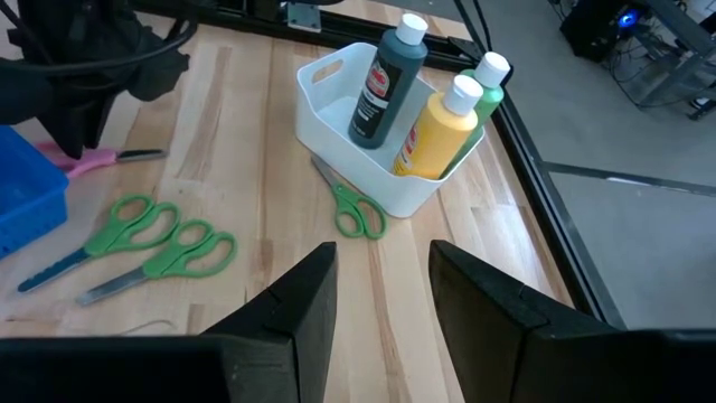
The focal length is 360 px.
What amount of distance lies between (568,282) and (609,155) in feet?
7.71

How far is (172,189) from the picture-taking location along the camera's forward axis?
1.174 ft

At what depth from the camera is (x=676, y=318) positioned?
164.6cm

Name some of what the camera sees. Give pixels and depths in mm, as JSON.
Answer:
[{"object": "white tub", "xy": [337, 83], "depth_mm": 466}]

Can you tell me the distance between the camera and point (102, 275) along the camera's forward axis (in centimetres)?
29.5

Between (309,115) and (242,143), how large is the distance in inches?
3.34

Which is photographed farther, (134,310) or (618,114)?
(618,114)

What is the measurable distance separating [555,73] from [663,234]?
140.5 cm

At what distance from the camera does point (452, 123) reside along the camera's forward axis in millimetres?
311

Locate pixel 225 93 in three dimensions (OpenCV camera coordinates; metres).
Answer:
(-0.160, -0.135, 0.453)

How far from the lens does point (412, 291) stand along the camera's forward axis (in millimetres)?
368

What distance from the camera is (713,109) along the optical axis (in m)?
2.92

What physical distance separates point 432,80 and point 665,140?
295.0 centimetres

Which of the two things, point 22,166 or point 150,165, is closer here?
point 22,166

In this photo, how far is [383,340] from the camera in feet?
1.08

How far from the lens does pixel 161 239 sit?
32.4cm

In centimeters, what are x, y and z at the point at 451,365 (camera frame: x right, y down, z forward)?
(8.9, 15.0, 33.4)
